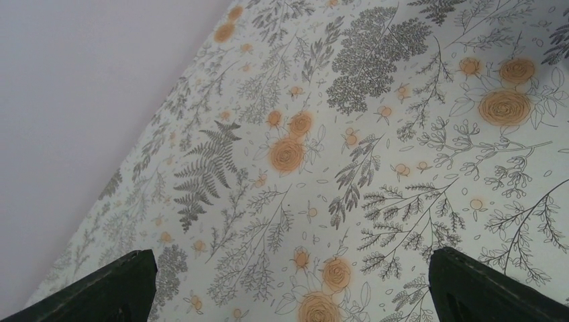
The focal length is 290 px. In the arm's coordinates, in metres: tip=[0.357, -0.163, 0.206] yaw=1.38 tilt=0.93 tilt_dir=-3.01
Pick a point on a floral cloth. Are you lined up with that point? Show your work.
Floral cloth: pixel (352, 145)
Where the gripper would land if lowered vertically: (380, 281)
Offset right in the image ≈ -0.010 m
Offset up in the image ≈ 0.136 m
Image right, in the arm's axes = (cos(yaw), sin(yaw)) = (cos(1.38), sin(1.38)) = (0.190, 0.982)
Image up, in the arm's axes = (-sin(yaw), cos(yaw)) = (-0.982, 0.190)
Move = offset right × image right + offset up × image up = -0.010 × (0.190, 0.982) + 0.136 × (-0.982, 0.190) = (-0.135, 0.016) m
Goal = tip + move = (0.357, -0.163) + (-0.135, 0.016) = (0.222, -0.147) m
Distance to move = √((-0.135)² + 0.016²) = 0.136 m
Lined up (within 0.02 m)? 0.136 ≥ 0.02, so no
